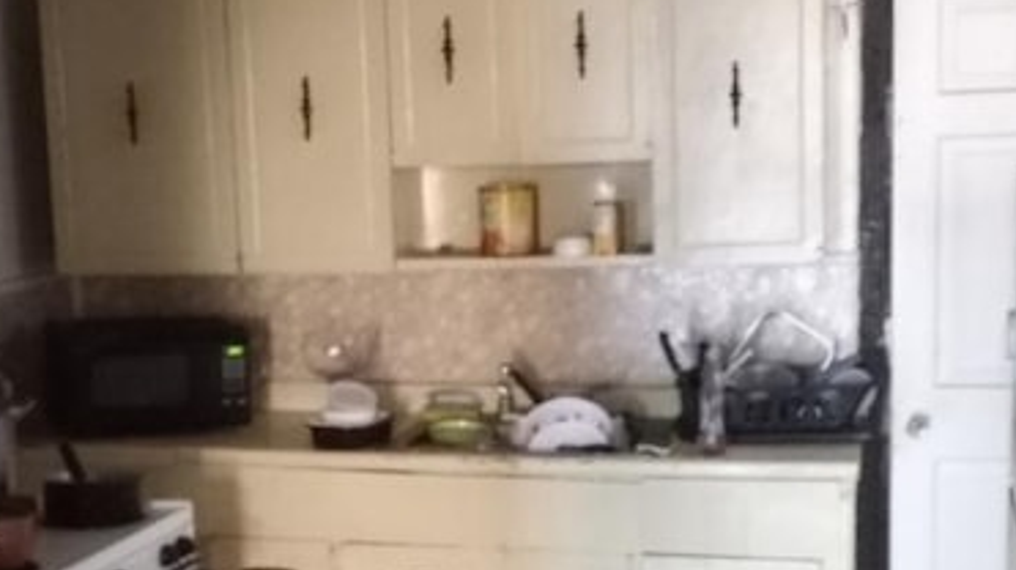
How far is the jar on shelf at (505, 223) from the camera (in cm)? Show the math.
Edges: (508, 180), (508, 257)
True span ≈ 18.6 cm
Span in the image = 257 - 180 = 77 px
Focal length ≈ 1790 px
Distance from the camera = focal length × true span / span in the image = 1790 × 18.6 / 77 = 432.4 cm
